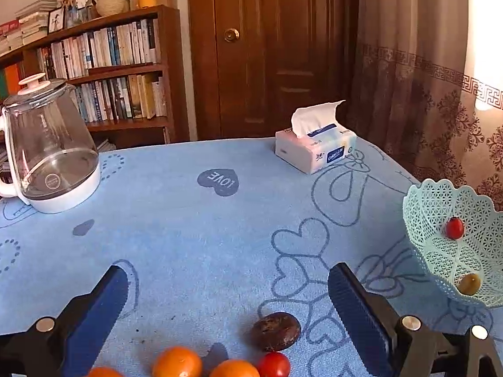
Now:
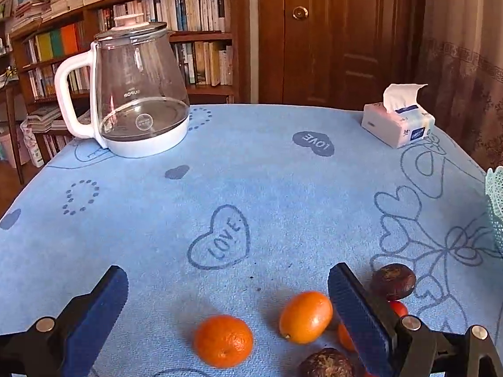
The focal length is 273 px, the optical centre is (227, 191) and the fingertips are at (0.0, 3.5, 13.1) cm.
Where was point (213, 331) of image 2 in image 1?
out of view
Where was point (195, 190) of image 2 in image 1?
[96, 245]
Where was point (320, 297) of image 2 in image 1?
[186, 353]
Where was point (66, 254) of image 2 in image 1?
out of view
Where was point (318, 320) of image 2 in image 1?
[185, 374]
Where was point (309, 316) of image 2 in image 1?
[176, 370]
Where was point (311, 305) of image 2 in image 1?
[177, 361]
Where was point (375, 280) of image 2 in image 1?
[253, 333]
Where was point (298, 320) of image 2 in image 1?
[166, 373]
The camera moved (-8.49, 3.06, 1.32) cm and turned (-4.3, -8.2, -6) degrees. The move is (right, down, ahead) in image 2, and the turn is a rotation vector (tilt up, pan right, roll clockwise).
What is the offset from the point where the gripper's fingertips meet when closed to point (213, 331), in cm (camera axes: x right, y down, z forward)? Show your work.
Same point in image 1: out of view, so can't triangulate
Estimated depth ~ 15.9 cm
Right of the camera ~ -0.9 cm
Down from the camera ~ 9.0 cm
From the fingertips = (right, down, depth) - fingertips = (-0.9, 9.0, 15.9) - (0.0, 3.5, 13.1) = (-0.9, 5.5, 2.8) cm
Would closing now pinch that exact spot? no
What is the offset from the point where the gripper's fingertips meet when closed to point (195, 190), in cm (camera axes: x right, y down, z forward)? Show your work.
Same point in image 1: (96, 245)
Lens distortion: too large to triangulate
Estimated depth ~ 32.0 cm
Right of the camera = (x - centre x) * depth / focal length = (195 - 227) * 32.0 / 273 = -3.8 cm
Down from the camera = (y - centre y) * depth / focal length = (190 - 191) * 32.0 / 273 = -0.1 cm
From the fingertips = (right, down, depth) - fingertips = (-3.8, -0.1, 32.0) - (0.0, 3.5, 13.1) = (-3.8, -3.6, 18.9) cm
Would closing now pinch that exact spot? no
